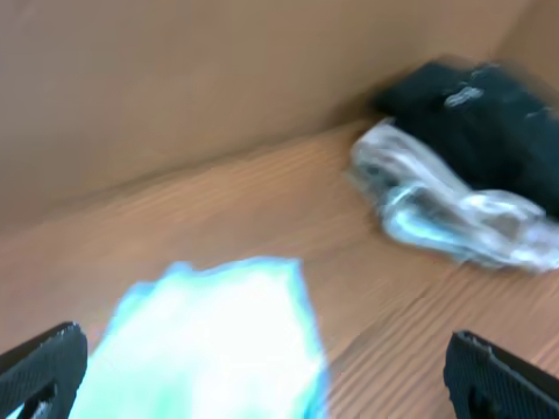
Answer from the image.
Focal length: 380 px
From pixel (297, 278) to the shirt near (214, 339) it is 0.109 m.
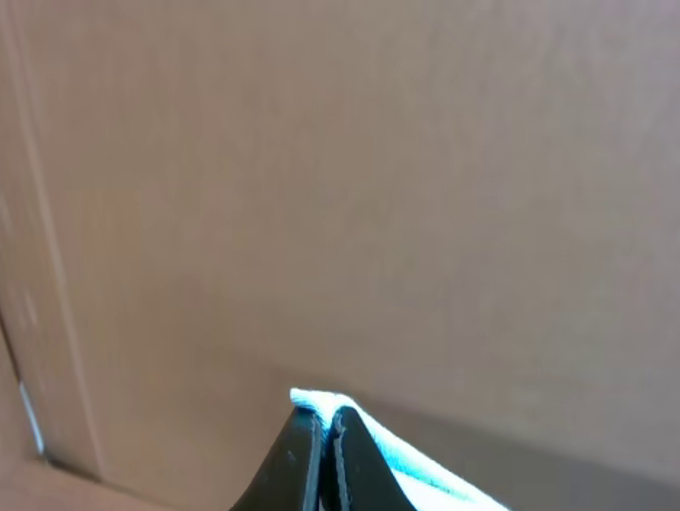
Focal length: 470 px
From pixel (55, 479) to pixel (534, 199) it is 0.667 m.
